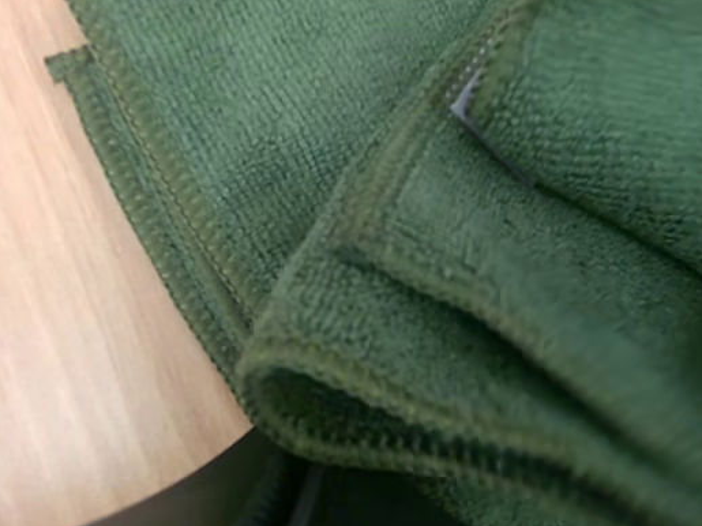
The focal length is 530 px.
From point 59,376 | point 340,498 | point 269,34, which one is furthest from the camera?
point 269,34

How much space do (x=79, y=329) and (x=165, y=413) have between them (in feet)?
0.088

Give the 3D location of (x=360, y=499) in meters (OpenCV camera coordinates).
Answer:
(0.001, 0.034, 0.074)

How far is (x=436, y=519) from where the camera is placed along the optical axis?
0.208 ft

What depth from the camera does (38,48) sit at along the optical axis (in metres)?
0.131

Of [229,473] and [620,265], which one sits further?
[620,265]

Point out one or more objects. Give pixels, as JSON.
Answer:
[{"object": "towel", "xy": [506, 228]}]

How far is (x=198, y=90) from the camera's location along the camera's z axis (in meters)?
0.136

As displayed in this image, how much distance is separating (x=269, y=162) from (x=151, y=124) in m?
0.029

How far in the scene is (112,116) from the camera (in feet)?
0.431

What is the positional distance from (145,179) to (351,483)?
8.7cm

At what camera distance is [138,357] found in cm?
12.1

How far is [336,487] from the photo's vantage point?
0.261 feet

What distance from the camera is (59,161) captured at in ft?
0.416

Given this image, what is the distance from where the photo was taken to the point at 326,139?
137 mm

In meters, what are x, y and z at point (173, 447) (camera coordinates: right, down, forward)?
(-0.039, 0.041, 0.118)

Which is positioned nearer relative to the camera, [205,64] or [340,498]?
[340,498]
